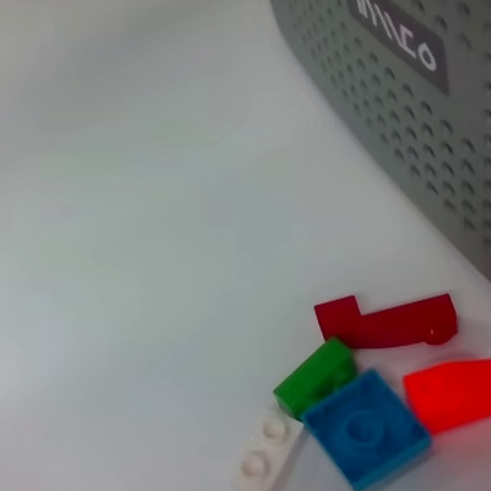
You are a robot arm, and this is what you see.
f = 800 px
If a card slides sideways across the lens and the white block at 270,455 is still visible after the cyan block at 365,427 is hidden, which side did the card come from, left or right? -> Right.
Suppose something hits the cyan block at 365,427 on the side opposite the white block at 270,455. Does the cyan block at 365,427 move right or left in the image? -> Left.
